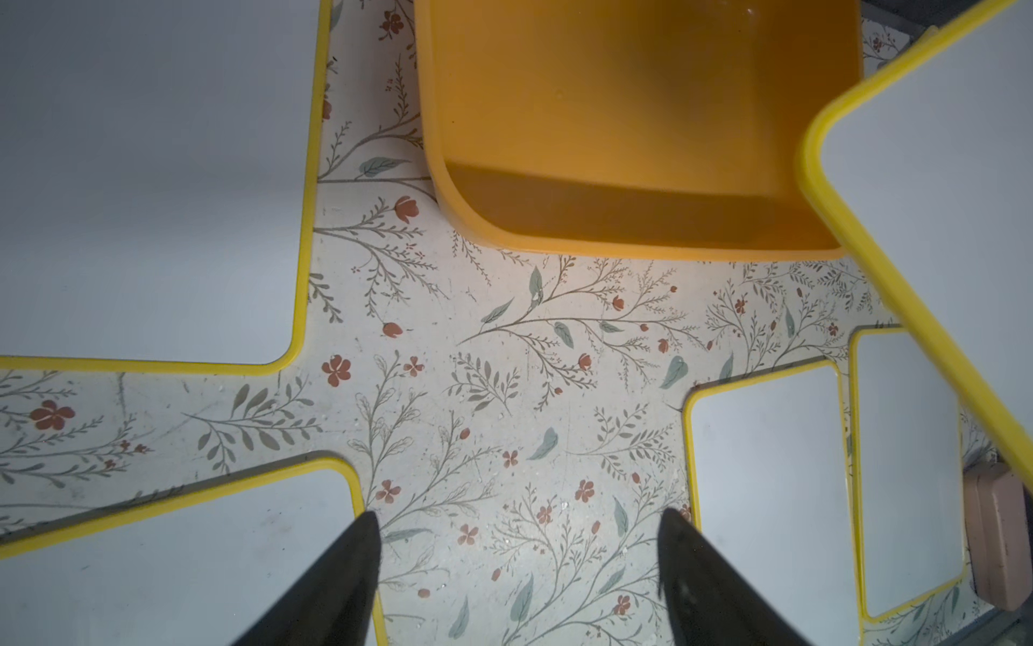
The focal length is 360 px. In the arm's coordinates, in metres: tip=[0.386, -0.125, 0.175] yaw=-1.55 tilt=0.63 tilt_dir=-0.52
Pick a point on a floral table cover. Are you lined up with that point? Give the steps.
Floral table cover: at (493, 375)
Where the gripper would land if it went straight down: (433, 418)
Offset right in the picture ≈ 0.041 m
Offset up in the picture ≈ 0.025 m
Picture right, in the arm's axes = (cos(yaw), sin(yaw)) = (cos(-1.55), sin(-1.55)) = (0.021, -1.000)
Picture up, in the arm's axes = (-sin(yaw), cos(yaw)) = (1.000, 0.021)
Move = offset right × picture right + offset up × picture up = 0.041 × (0.021, -1.000) + 0.025 × (1.000, 0.021) = (0.026, -0.040) m
New position = tip + move = (0.386, -0.125) + (0.026, -0.040) = (0.412, -0.165) m
Length of the move = √(0.026² + (-0.040)²) = 0.048 m
Lined up (within 0.02 m)? 0.048 ≥ 0.02, so no
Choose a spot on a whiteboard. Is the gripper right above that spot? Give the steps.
Whiteboard: at (765, 445)
Where the gripper would land if it went straight down: (433, 418)
Offset right in the picture ≈ 0.314 m
Offset up in the picture ≈ -0.046 m
Picture right, in the arm's axes = (cos(yaw), sin(yaw)) = (cos(-1.55), sin(-1.55)) = (0.021, -1.000)
Picture up, in the arm's axes = (-sin(yaw), cos(yaw)) = (1.000, 0.021)
Move = offset right × picture right + offset up × picture up = 0.314 × (0.021, -1.000) + (-0.046) × (1.000, 0.021) = (-0.039, -0.315) m
New position = tip + move = (0.386, -0.125) + (-0.039, -0.315) = (0.347, -0.440) m
Length of the move = √((-0.039)² + (-0.315)²) = 0.317 m
Lined up (within 0.02 m)? 0.317 ≥ 0.02, so no
